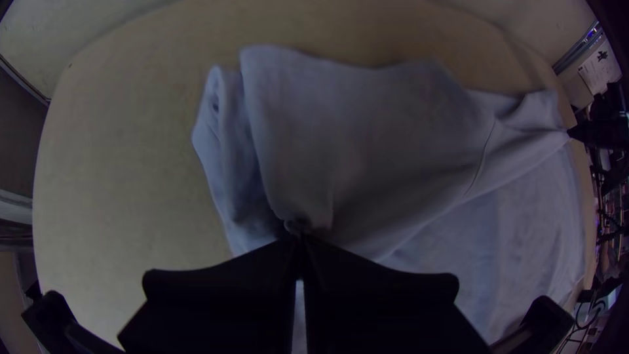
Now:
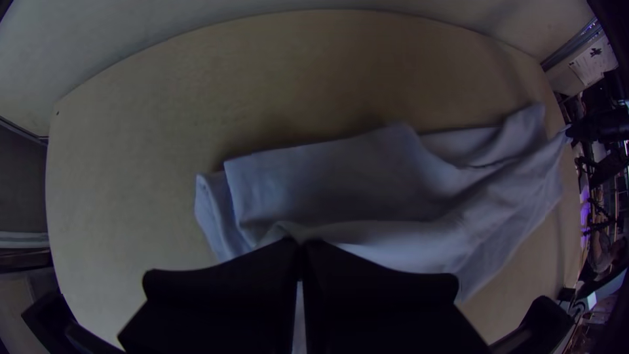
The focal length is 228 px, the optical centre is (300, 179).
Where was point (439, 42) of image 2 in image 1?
[458, 24]
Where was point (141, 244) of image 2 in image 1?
[126, 183]
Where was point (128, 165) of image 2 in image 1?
[132, 98]
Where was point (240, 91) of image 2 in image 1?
[267, 32]
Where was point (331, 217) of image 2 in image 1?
[370, 146]
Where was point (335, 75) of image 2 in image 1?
[363, 29]
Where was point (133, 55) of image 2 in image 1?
[157, 9]
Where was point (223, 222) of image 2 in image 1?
[233, 141]
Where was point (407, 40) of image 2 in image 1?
[429, 16]
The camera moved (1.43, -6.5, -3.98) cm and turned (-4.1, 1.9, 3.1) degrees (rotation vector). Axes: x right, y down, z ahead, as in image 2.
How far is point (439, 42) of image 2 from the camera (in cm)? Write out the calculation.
In image 1: (458, 24)
Lens distortion: too large to triangulate
Depth ≈ 26.4 cm
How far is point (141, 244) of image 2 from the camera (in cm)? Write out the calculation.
In image 1: (126, 183)
Lens distortion: too large to triangulate
Depth ≈ 17.9 cm
